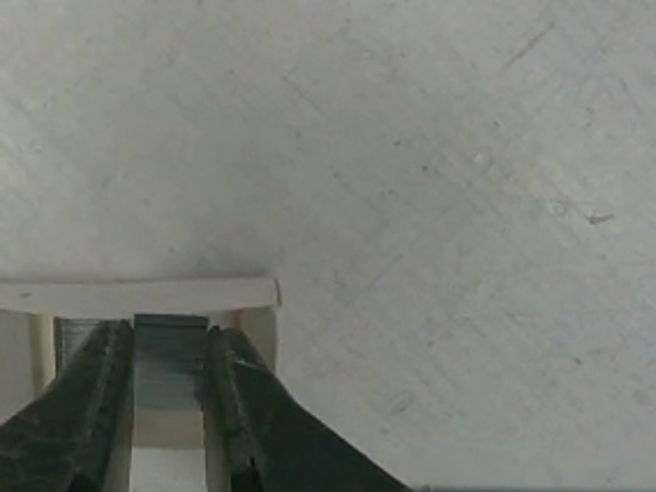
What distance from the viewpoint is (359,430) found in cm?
18.3

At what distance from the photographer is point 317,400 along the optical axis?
18.0 centimetres

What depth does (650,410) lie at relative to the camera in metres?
0.193

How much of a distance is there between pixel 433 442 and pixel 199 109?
82 mm

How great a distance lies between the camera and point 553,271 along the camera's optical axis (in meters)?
0.179

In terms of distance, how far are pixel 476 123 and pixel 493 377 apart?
0.167 ft

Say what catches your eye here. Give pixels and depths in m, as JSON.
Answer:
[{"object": "small open cardboard tray", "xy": [123, 294], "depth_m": 0.161}, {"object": "thin grey staple strip", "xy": [169, 345], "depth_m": 0.150}]

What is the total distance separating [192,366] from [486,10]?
0.257ft

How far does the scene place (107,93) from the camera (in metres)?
0.153

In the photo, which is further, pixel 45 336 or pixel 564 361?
pixel 564 361

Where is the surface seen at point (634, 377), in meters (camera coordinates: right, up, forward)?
(0.059, -0.026, 0.190)

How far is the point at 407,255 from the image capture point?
173mm

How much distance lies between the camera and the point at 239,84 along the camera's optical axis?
15.6cm

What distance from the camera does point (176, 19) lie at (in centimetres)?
15.1

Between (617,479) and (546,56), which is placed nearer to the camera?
(546,56)

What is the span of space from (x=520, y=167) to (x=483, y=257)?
18mm

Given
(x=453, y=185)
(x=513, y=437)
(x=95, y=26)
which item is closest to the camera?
(x=95, y=26)

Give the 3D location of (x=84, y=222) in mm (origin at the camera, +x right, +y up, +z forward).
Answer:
(-44, 4, 160)
